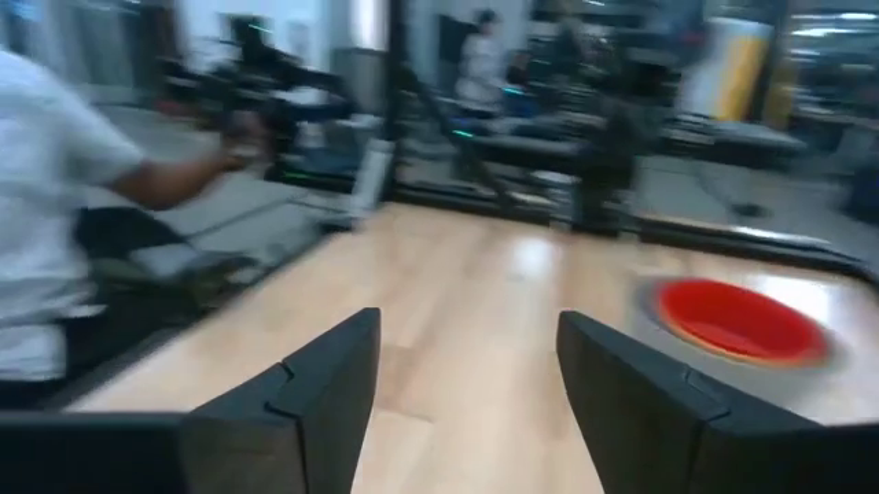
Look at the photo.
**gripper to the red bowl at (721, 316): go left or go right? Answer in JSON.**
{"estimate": "right"}

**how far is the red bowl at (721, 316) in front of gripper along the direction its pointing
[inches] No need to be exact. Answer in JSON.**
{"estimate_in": 11}

